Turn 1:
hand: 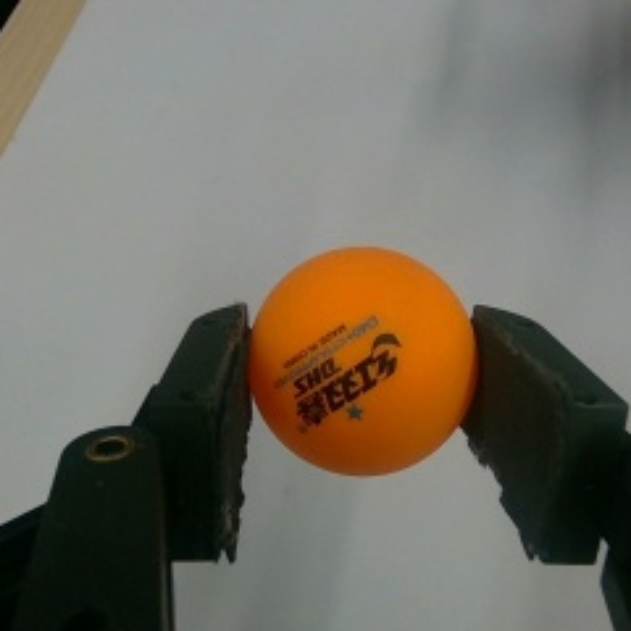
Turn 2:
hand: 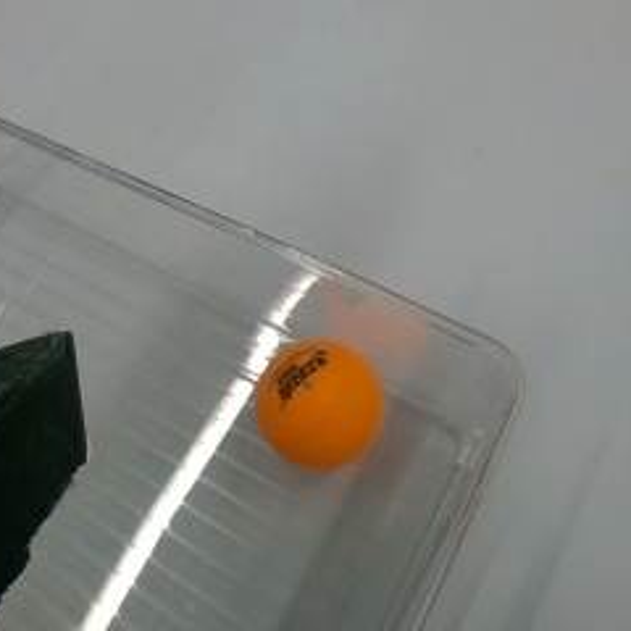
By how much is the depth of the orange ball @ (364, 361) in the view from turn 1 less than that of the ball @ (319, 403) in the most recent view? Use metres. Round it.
0.09
